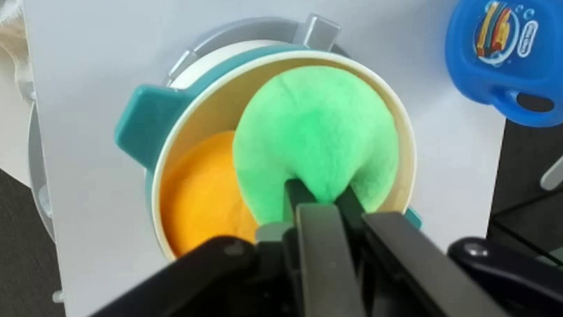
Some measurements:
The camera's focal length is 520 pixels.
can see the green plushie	Yes
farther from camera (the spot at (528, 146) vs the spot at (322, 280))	The spot at (528, 146)
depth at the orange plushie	21.6 centimetres
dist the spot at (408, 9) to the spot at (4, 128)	57.0 centimetres
